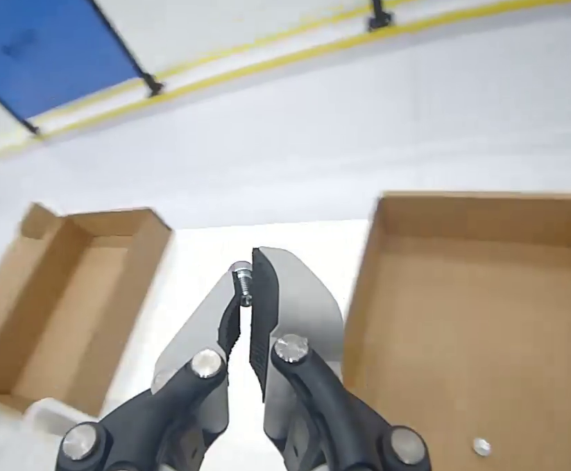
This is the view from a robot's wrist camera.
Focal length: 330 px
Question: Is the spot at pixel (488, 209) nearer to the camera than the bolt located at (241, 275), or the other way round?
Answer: the bolt located at (241, 275)

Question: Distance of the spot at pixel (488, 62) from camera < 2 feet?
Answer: nope

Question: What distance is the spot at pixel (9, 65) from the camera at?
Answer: approximately 7.4 feet

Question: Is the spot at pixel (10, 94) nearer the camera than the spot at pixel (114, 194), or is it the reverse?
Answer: the spot at pixel (114, 194)

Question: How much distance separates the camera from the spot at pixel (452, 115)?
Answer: approximately 4.3 feet

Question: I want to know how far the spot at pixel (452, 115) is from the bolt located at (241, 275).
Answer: approximately 4.7 feet

